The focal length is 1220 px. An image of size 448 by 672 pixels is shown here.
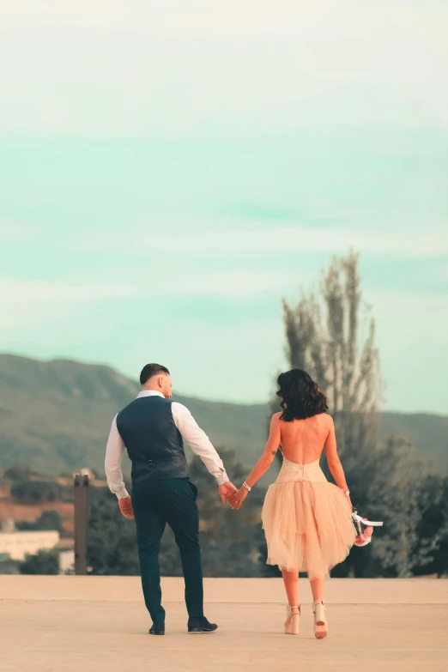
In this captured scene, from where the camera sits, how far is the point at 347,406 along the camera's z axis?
4206cm

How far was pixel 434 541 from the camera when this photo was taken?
24.1 m

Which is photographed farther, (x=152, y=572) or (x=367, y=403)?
(x=367, y=403)

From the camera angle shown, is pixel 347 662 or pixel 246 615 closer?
pixel 347 662

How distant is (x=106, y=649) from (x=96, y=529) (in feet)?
60.8

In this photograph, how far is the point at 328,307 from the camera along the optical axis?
147 feet

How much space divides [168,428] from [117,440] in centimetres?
38

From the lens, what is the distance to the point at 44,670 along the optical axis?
20.4 ft

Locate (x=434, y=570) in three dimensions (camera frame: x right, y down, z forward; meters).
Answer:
(3.91, 4.35, 22.64)

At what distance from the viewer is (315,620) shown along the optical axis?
7.48 metres

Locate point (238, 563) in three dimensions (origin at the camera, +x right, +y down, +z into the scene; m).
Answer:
(0.37, 5.86, 31.45)

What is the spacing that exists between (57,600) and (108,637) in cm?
251

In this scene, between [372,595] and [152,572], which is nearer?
[152,572]

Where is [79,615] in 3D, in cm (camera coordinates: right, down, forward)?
(-106, 206, 896)

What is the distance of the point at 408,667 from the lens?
6.41 meters

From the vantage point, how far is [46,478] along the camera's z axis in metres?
31.3

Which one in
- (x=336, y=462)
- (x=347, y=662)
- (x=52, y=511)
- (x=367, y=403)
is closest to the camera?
(x=347, y=662)

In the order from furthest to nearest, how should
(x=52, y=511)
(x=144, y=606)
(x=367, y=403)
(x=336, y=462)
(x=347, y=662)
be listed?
(x=367, y=403), (x=52, y=511), (x=144, y=606), (x=336, y=462), (x=347, y=662)

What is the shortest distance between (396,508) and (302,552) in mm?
22392

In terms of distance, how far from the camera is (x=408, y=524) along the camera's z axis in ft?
93.2

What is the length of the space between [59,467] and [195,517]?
2000 inches

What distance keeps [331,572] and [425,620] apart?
15.2m

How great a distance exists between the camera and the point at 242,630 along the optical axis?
804 cm
